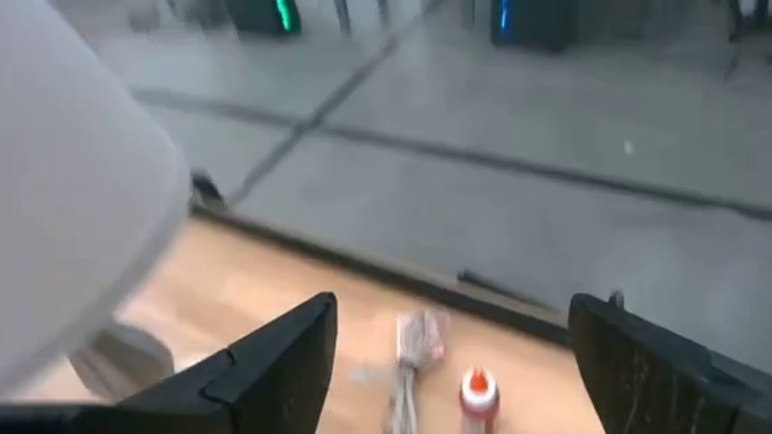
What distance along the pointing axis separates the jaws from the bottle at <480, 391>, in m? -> about 0.195 meters
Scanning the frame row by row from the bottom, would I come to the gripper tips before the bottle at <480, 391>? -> no
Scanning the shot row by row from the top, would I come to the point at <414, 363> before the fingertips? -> no
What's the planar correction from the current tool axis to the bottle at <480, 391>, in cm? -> right by 3.7 centimeters and down by 18.2 centimeters
